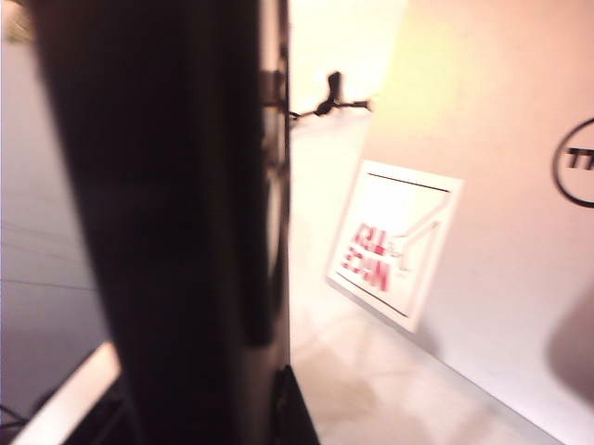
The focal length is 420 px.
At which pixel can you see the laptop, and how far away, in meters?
(501, 185), 0.214 meters

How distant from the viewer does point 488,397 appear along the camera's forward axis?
0.721ft

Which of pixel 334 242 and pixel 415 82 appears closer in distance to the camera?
pixel 415 82

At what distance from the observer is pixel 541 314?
18.5 centimetres

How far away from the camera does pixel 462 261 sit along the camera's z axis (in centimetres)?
22.4

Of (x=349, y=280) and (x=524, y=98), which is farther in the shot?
(x=349, y=280)

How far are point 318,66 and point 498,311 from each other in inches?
12.43

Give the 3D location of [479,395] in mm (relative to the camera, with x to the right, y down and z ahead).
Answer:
(94, 92, 225)

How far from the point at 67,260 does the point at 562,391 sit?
3.566ft

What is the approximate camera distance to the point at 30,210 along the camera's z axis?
974mm

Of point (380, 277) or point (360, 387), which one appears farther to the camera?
point (360, 387)

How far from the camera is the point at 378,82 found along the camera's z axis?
0.346 m

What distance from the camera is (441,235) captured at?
0.783 feet

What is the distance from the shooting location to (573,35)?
0.197m

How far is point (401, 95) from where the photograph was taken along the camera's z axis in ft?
0.952

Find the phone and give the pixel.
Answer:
(168, 213)

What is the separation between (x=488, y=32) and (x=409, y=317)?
168 mm

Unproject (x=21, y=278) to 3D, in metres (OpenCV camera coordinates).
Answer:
(-0.657, 0.135, 0.992)

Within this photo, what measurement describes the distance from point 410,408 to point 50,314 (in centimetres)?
103.1
